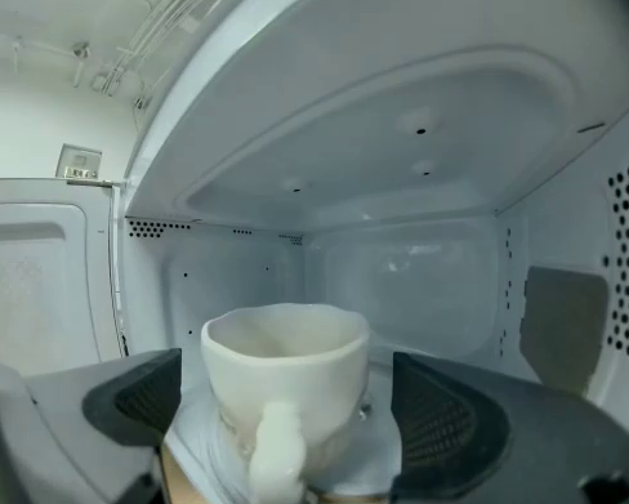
the depth at the white handled cup near column 284, row 374? (in inches)
approximately 2.7 inches
Guess how far the surface at column 431, row 254 is from the lens. (in inches)
approximately 9.5 inches
the camera and the surface at column 317, row 233 less than 9 inches apart?
no
I need to know which is nearer the camera, the surface at column 170, row 157 or the surface at column 157, row 322.
the surface at column 170, row 157
What is the depth value of the surface at column 358, row 270? (in inches)
approximately 11.7 inches
The surface at column 214, row 244 — depth? (in inches)
approximately 8.1 inches
Give me the range from the camera to the surface at column 422, row 368. (in inches)
approximately 2.5 inches
